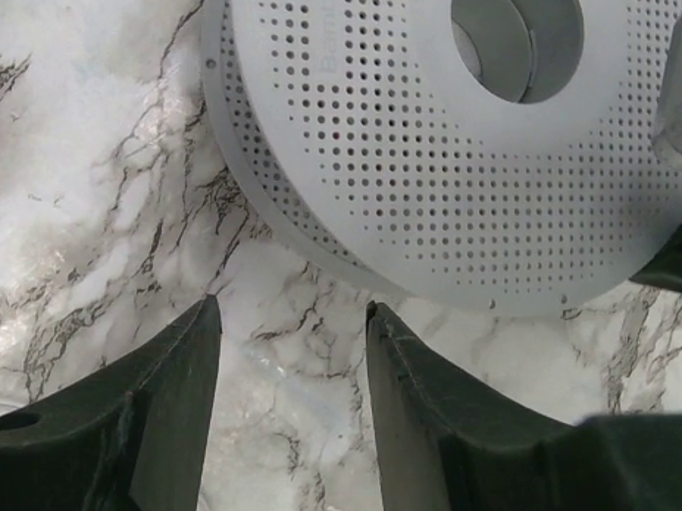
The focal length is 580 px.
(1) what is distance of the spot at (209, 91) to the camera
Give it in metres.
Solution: roughly 0.218m
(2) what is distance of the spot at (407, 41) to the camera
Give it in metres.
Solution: roughly 0.179m
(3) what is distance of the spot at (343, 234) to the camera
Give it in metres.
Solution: roughly 0.173m
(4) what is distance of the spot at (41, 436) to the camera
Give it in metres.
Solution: roughly 0.065m
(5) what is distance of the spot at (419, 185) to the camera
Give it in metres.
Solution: roughly 0.185m
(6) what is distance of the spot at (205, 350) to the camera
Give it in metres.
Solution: roughly 0.131m
